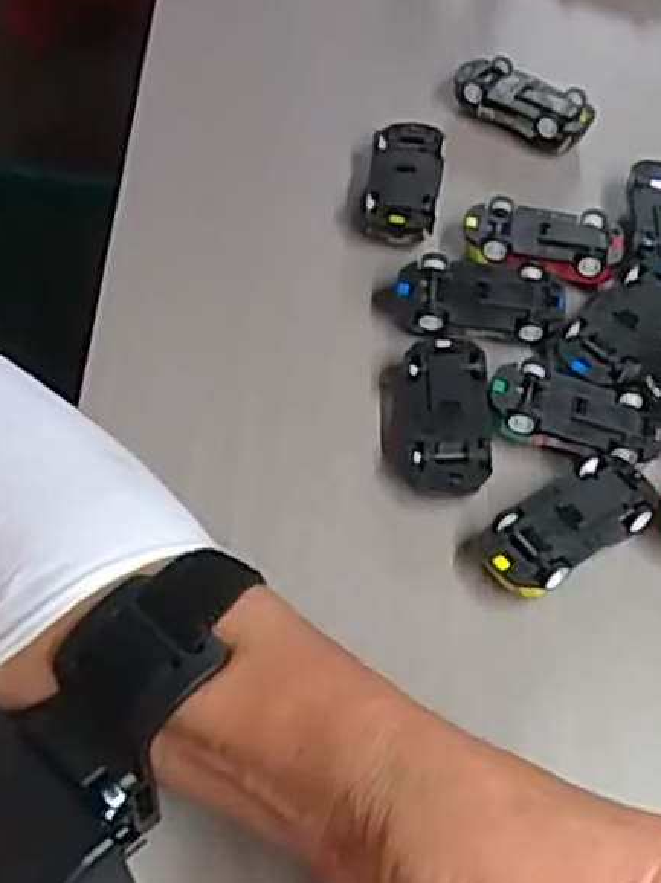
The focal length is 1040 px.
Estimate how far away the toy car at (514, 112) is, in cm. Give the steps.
Edge pixels: (454, 73), (587, 131)
True size ≈ 6.6 cm
Apparent size = √((587 - 454)² + (131 - 73)²) = 145 px
Distance from the camera = focal length · true size / apparent size = 1040 · 6.6 / 145 = 47.3 cm
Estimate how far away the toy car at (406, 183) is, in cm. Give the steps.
Edge pixels: (410, 122), (392, 245)
True size ≈ 5.2 cm
Apparent size = √((410 - 392)² + (245 - 122)²) = 124 px
Distance from the camera = focal length · true size / apparent size = 1040 · 5.2 / 124 = 43.6 cm
